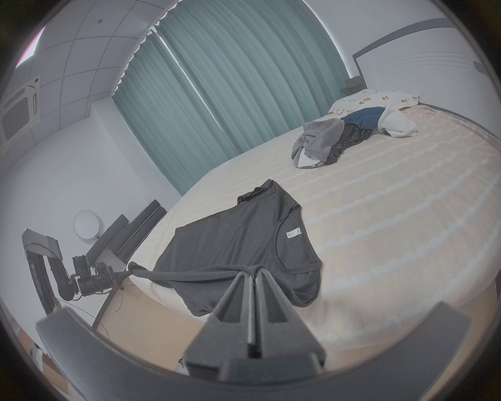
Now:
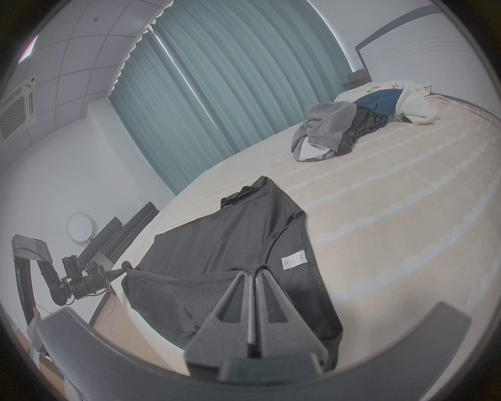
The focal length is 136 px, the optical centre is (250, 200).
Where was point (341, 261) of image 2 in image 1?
[321, 232]
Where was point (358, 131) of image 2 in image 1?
[345, 144]
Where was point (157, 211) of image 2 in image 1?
[163, 208]
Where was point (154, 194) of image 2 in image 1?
[159, 193]
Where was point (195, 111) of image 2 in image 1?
[200, 113]
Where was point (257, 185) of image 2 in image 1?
[265, 186]
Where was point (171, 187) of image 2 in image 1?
[175, 185]
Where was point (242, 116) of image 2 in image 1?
[245, 118]
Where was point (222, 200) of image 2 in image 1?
[239, 197]
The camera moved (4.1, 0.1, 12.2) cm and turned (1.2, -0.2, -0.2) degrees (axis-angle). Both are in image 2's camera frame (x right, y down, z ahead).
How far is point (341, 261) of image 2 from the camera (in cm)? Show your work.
In image 1: (321, 232)
Lens distortion: too large to triangulate
Depth ≈ 12.7 cm
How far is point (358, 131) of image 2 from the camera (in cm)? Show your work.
In image 1: (345, 144)
Lens distortion: too large to triangulate
Depth ≈ 31.5 cm
